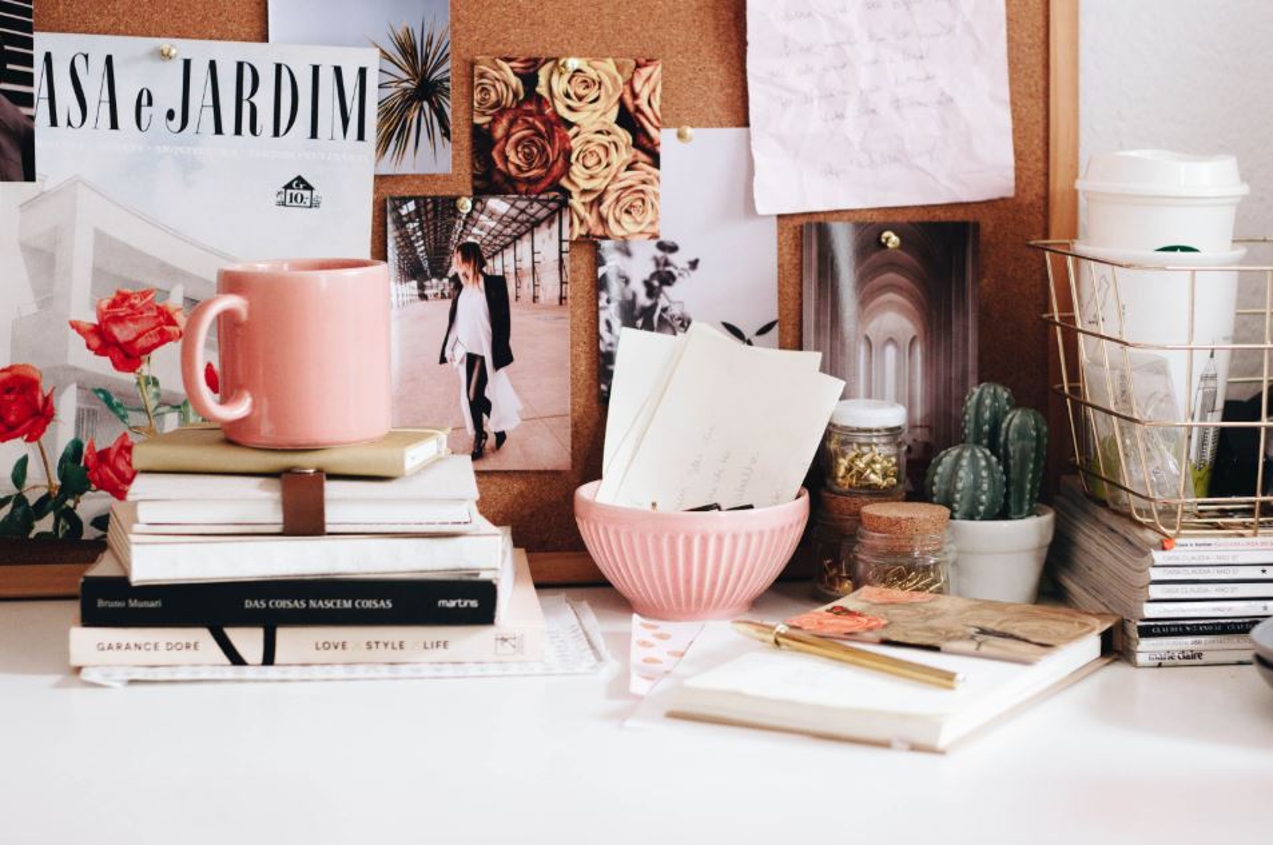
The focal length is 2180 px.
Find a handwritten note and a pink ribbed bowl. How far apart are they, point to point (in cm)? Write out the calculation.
Handwritten note: pixel (717, 426), depth ≈ 116.3 cm
Pink ribbed bowl: pixel (689, 553), depth ≈ 110.2 cm
Offset across the image ≈ 6.6 cm
Depth offset = 116.3 - 110.2 = 6.1 cm
Distance = sqrt(offset across the image^2 + depth offset^2) = sqrt(6.6^2 + 6.1^2) = 9.0 cm
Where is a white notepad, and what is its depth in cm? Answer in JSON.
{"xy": [854, 690], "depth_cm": 97.8}
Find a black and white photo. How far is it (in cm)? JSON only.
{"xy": [693, 252], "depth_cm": 118.8}
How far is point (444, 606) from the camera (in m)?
1.04
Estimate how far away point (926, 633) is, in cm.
102.8
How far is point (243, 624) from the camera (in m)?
1.03
